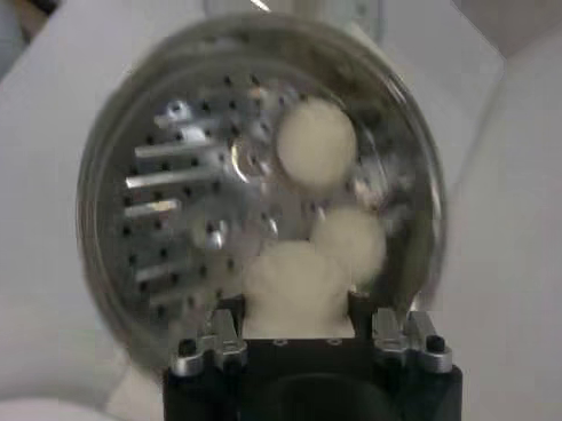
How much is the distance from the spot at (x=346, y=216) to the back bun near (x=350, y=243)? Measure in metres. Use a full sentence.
Measured in 3D, the distance from the spot at (x=346, y=216) to the back bun near (x=350, y=243) is 0.026 meters.
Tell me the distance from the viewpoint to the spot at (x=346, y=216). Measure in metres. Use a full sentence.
The camera is separated from the spot at (x=346, y=216) by 0.345 meters.
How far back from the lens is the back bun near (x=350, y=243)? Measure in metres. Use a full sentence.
From the lens, the back bun near (x=350, y=243) is about 0.332 meters away.
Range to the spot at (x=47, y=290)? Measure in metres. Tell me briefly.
The depth of the spot at (x=47, y=290) is 0.404 meters.
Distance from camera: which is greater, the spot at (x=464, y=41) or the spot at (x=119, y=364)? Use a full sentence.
Comparing how far the spot at (x=464, y=41) and the spot at (x=119, y=364) are from the camera, the farther is the spot at (x=464, y=41).
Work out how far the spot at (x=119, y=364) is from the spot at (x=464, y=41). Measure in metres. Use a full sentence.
The actual distance between the spot at (x=119, y=364) and the spot at (x=464, y=41) is close to 0.726 meters.
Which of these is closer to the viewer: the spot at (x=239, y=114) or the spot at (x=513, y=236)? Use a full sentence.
Of the spot at (x=239, y=114) and the spot at (x=513, y=236), the camera is closer to the spot at (x=239, y=114).
